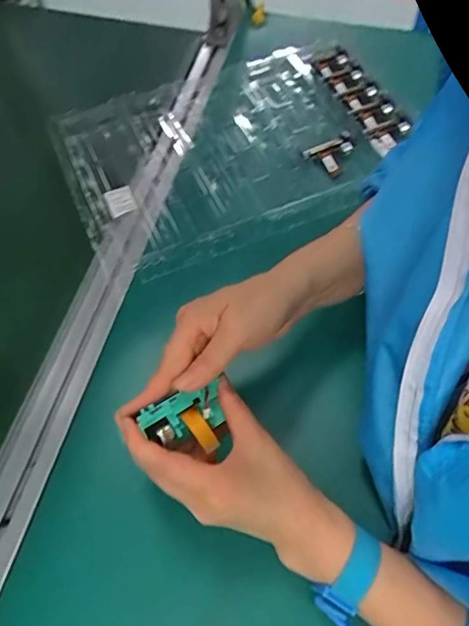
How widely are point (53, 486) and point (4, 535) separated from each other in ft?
0.175

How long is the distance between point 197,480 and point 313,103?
53.9 cm

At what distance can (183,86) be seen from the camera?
69.8cm

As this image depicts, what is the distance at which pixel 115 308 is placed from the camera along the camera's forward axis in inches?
20.49

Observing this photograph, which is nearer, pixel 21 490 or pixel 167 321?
pixel 21 490

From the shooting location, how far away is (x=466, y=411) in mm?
265

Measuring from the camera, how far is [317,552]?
33.4 centimetres

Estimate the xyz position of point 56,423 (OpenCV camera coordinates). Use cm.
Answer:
(-16.9, 10.5, 46.6)

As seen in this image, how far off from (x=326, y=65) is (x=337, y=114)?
9.7 centimetres

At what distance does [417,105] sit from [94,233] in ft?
1.425

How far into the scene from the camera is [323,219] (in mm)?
570

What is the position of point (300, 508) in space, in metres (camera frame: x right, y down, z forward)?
(0.046, 0.136, 0.342)

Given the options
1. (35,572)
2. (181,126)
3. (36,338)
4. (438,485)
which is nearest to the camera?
(438,485)

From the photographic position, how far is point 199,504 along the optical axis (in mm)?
323

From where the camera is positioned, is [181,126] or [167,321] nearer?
[167,321]

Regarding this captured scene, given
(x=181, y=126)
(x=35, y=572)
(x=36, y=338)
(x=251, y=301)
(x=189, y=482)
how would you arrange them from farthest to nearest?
(x=181, y=126) → (x=36, y=338) → (x=35, y=572) → (x=251, y=301) → (x=189, y=482)

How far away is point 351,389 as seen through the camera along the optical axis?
1.562ft

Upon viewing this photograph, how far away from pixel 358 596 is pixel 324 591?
24 mm

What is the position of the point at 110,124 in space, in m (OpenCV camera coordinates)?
(-0.169, -0.257, 0.669)

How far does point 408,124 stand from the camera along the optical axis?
2.053 ft

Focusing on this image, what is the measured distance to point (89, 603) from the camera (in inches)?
17.48

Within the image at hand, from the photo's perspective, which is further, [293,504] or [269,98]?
[269,98]

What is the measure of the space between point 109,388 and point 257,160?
1.076ft
